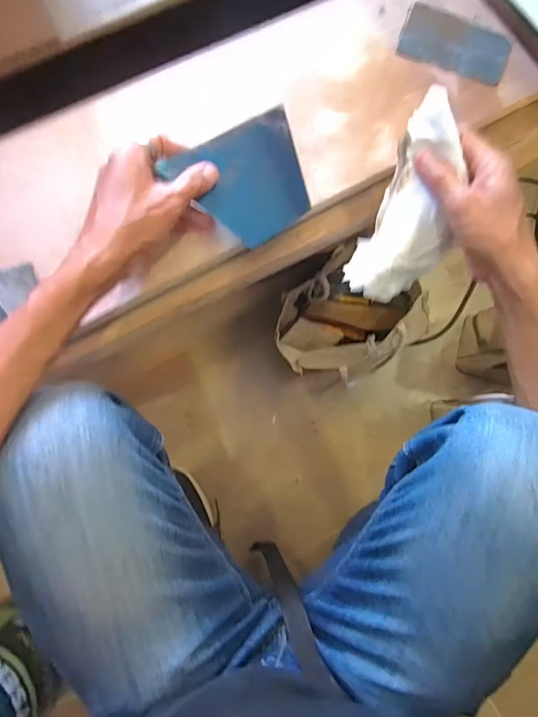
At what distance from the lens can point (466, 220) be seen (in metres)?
0.319

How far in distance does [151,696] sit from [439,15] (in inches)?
27.98

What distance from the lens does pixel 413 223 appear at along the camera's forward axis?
1.185ft

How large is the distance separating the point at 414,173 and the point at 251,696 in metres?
0.459

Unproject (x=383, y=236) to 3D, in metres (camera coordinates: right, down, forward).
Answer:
(0.110, -0.117, 0.382)

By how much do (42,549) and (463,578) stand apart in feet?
0.923

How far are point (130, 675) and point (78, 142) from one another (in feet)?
1.557

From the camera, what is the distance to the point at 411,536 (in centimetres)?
30.3

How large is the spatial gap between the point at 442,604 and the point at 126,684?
0.245 m

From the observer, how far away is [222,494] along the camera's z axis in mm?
651

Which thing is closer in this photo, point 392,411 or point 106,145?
point 106,145

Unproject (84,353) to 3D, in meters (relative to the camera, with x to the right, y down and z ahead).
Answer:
(-0.169, -0.005, 0.383)

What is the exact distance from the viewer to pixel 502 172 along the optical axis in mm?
310

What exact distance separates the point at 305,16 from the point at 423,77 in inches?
5.81

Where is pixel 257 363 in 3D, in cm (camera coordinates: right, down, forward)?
(-1.8, 0.7, 68.2)

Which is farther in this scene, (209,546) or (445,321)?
(445,321)

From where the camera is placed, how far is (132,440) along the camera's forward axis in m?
0.315

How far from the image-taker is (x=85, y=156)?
409 millimetres

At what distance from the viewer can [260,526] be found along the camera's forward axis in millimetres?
648

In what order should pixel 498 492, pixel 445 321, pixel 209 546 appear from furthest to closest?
pixel 445 321 → pixel 209 546 → pixel 498 492

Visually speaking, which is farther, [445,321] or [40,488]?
[445,321]

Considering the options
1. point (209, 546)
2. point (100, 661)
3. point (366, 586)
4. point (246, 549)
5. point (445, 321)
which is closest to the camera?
point (100, 661)

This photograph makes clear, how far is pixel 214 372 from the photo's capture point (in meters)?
0.684
